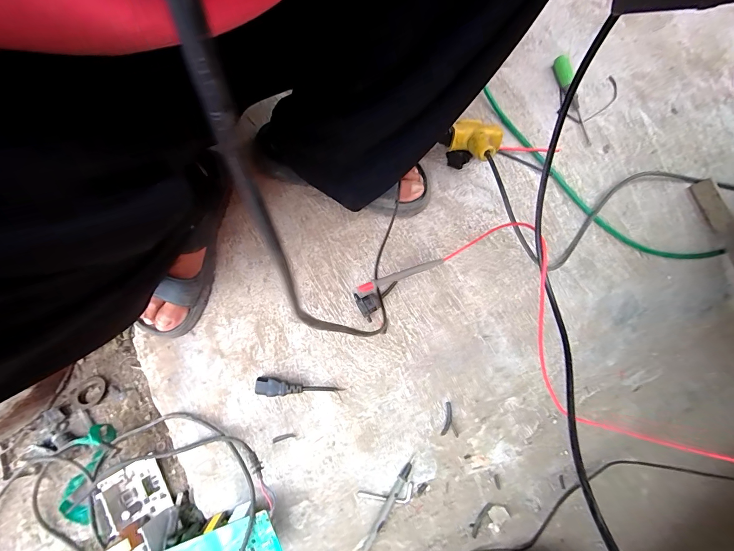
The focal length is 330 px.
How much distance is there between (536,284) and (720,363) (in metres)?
0.323

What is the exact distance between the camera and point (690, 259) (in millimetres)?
555

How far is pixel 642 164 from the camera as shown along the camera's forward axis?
1.843 feet

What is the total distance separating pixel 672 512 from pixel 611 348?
235 mm

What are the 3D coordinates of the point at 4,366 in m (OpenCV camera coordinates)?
(-0.183, 0.046, 0.167)

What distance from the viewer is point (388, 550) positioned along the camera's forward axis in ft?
1.482

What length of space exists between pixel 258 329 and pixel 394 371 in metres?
0.207

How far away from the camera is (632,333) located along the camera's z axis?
538 millimetres

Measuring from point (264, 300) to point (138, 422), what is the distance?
0.279 metres

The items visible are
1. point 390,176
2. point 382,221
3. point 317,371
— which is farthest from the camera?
point 382,221

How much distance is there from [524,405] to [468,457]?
11.5 cm

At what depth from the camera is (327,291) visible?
0.496 meters

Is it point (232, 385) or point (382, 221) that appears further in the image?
point (382, 221)

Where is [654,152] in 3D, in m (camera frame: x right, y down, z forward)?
(0.493, -0.211, 0.565)

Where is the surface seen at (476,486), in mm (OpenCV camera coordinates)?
(159, 306, 478)

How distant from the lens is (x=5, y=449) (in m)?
0.499

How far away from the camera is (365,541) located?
0.445m

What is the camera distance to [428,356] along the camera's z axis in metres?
0.489

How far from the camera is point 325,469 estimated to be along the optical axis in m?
0.454

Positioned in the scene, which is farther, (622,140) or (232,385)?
(622,140)

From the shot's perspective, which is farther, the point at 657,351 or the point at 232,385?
the point at 657,351

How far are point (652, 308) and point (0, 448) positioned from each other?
1.040 metres

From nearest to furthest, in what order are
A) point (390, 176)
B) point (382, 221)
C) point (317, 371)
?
point (390, 176) < point (317, 371) < point (382, 221)
